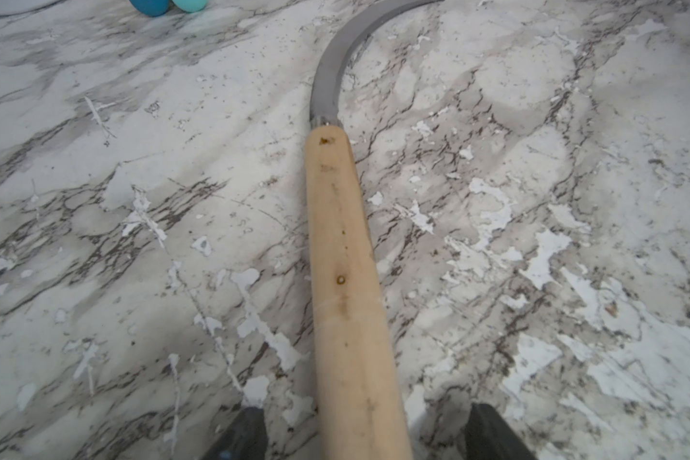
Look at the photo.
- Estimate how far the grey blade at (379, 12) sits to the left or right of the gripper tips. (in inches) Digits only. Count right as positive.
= +0.5
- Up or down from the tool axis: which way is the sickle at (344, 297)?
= up
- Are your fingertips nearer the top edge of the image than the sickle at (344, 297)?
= no
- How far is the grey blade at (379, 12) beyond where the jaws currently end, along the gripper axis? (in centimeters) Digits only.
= 18.7
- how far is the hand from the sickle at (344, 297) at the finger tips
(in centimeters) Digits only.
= 3.4
